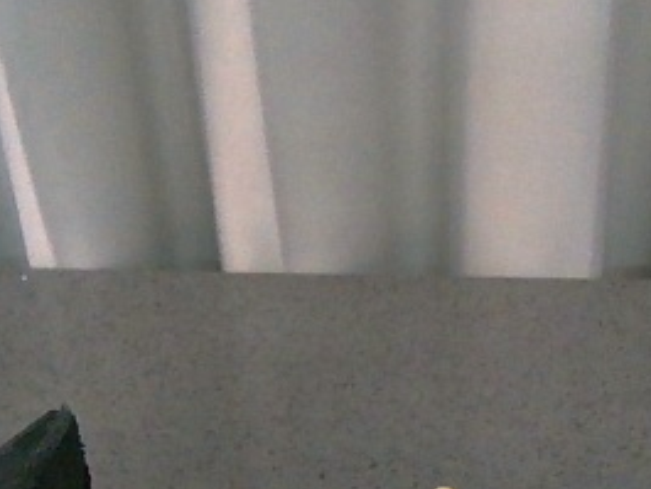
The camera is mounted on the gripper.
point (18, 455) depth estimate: 9.1 cm
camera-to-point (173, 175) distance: 66.0 cm
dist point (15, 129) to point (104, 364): 15.5 cm
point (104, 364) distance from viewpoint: 57.9 cm
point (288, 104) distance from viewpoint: 58.6 cm
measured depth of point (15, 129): 60.8 cm
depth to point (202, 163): 64.4 cm
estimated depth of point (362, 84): 59.2 cm
